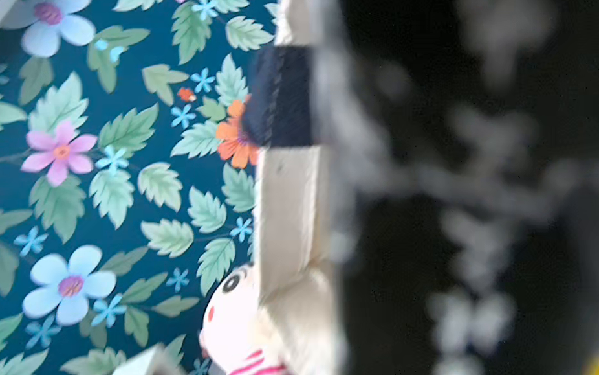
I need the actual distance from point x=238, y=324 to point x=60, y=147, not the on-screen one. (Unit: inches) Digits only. 11.6
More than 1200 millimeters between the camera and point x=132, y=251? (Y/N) N
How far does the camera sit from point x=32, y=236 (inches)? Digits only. 23.3
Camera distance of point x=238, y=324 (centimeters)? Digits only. 48.1
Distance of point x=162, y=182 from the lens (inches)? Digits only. 25.2
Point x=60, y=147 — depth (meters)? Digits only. 0.578
